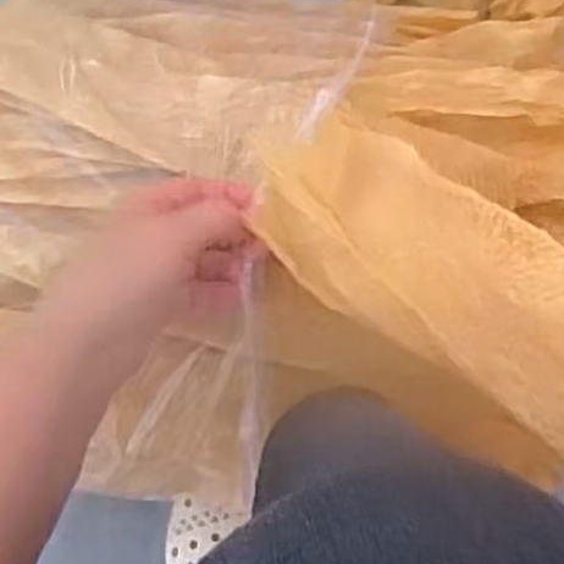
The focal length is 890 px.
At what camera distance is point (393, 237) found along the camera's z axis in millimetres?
395

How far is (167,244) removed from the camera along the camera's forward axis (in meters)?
0.410

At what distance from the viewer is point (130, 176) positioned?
1.602 ft

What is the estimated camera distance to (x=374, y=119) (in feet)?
1.590

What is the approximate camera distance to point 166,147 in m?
0.490

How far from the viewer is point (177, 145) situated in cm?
48.9

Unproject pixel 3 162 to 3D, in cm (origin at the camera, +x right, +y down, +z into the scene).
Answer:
(-15.8, -6.7, 49.2)

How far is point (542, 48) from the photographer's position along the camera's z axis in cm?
53.0

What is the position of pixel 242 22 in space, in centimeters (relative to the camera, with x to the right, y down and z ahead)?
(-2.5, -16.6, 55.0)

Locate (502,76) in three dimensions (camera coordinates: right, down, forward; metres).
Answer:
(0.125, -0.117, 0.498)

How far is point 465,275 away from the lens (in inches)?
14.82

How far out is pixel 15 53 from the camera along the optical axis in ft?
1.653
